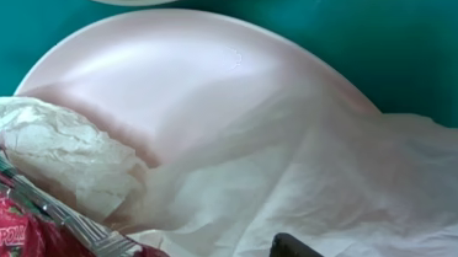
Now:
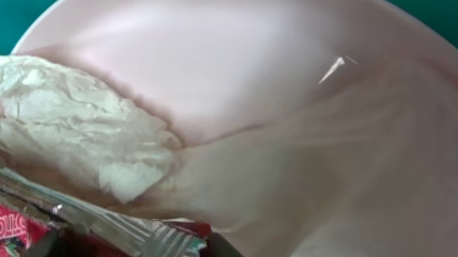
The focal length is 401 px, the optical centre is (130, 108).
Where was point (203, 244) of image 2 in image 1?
on the gripper
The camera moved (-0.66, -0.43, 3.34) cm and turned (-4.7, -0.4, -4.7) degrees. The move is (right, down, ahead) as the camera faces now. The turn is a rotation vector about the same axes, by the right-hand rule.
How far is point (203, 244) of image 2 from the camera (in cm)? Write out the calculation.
In image 1: it moves with the camera, so can't triangulate
Depth ~ 8.4 cm
